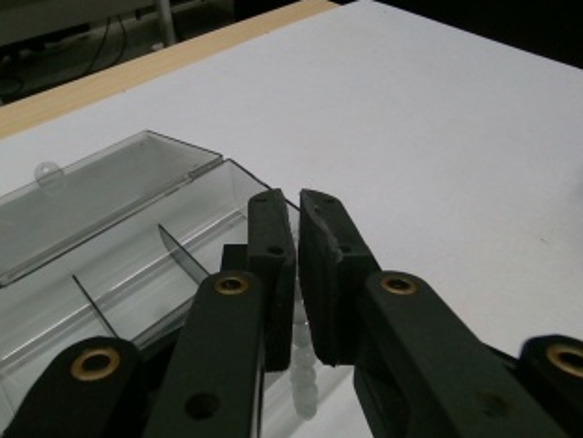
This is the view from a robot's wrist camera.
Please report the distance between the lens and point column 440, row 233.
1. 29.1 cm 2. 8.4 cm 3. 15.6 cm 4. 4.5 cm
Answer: 1
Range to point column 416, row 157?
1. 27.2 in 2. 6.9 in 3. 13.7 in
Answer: 3
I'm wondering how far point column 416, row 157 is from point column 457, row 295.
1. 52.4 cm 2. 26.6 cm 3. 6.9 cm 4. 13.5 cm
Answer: 4
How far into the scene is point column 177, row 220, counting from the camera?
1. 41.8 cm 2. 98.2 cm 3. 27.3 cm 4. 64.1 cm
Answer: 3
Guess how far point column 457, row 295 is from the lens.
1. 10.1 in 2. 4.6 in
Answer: 1
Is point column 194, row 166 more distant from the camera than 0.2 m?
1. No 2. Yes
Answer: 2
